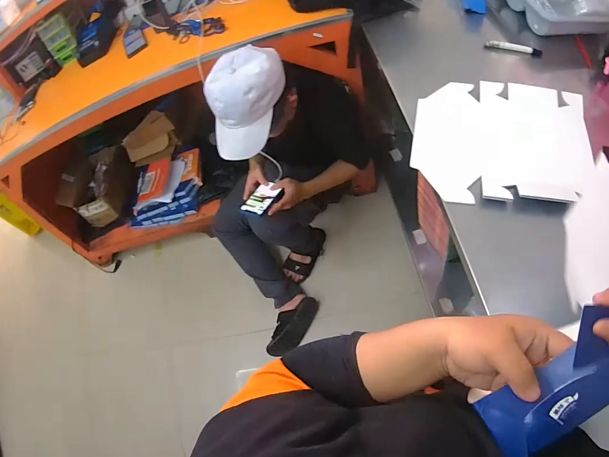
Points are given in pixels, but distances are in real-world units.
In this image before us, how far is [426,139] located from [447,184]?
99 millimetres

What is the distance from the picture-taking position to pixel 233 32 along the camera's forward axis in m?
0.862

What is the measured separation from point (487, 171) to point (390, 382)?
412mm

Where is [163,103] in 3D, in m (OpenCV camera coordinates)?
(-0.661, -0.543, 1.469)

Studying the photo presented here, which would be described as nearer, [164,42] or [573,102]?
[573,102]

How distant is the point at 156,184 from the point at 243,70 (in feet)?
3.374

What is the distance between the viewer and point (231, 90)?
676 millimetres

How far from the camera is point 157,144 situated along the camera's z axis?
60.72 inches

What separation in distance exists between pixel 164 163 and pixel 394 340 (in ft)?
5.052

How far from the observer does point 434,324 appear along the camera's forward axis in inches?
10.32

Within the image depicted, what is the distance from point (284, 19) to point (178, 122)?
950mm

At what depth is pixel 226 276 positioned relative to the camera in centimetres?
150.3

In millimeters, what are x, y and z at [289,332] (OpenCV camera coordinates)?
(-68, 392, 1324)

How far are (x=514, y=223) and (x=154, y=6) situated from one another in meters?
1.252

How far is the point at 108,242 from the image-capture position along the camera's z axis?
160.6cm

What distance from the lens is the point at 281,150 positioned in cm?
194.5

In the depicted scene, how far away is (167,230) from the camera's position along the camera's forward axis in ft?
5.108

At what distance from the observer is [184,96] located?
1.514m

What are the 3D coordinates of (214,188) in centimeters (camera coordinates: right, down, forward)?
(-39.6, -16.5, 152.3)
